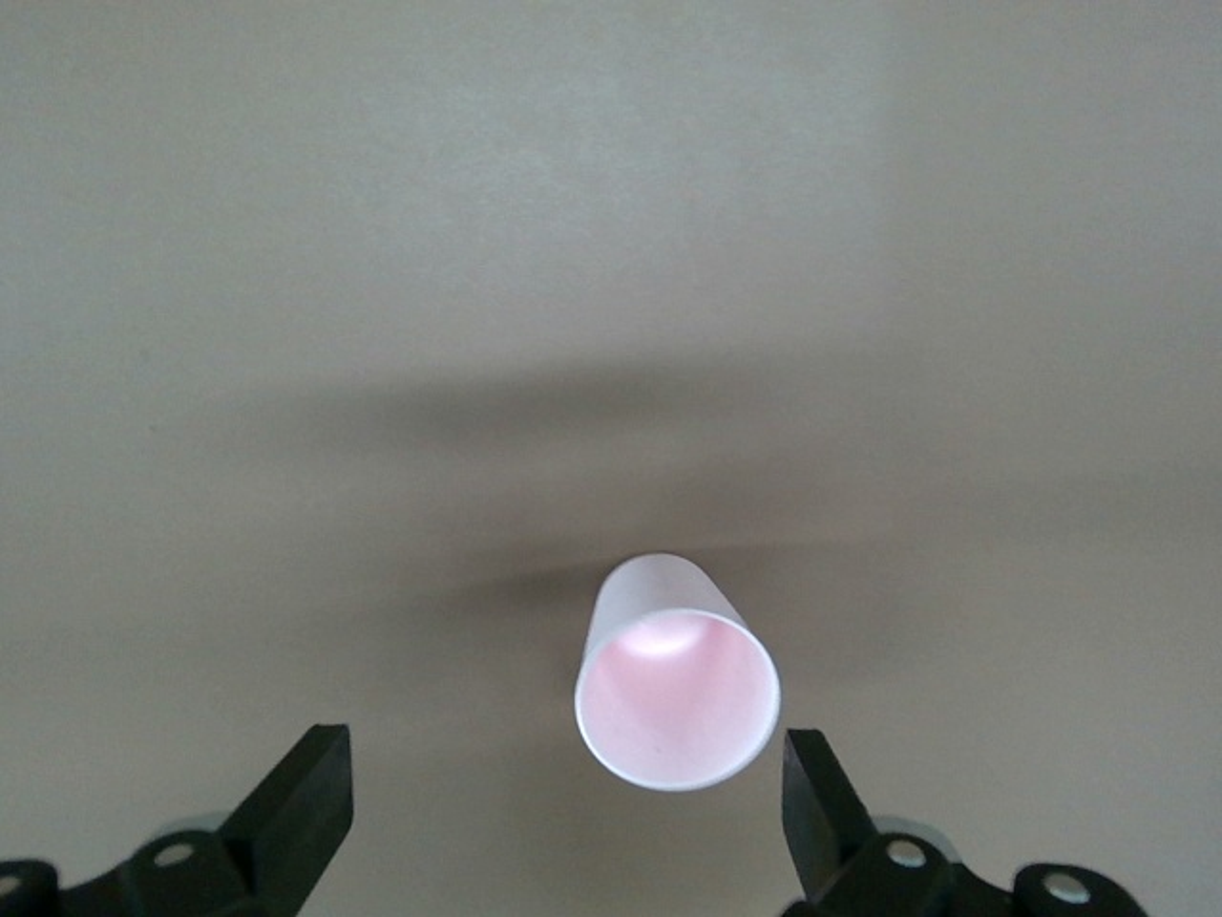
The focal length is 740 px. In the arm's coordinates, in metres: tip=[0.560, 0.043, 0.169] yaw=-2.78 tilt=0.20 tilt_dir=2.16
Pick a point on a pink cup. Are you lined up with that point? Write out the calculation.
Pink cup: at (676, 675)
Going straight down, the gripper lands at: (575, 496)
Offset right in the image ≈ 0.044 m
Offset up in the image ≈ -0.080 m
Image right, in the arm's axes = (cos(yaw), sin(yaw)) = (cos(-2.78), sin(-2.78)) = (-0.935, -0.354)
Image up, in the arm's axes = (-sin(yaw), cos(yaw)) = (0.354, -0.935)
Move = offset right × image right + offset up × image up = 0.044 × (-0.935, -0.354) + (-0.080) × (0.354, -0.935) = (-0.069, 0.059) m
Target = tip + move = (0.560, 0.043) + (-0.069, 0.059) = (0.491, 0.102) m
Distance to move = √((-0.069)² + 0.059²) = 0.091 m
Lined up (within 0.02 m)? 0.091 ≥ 0.02, so no
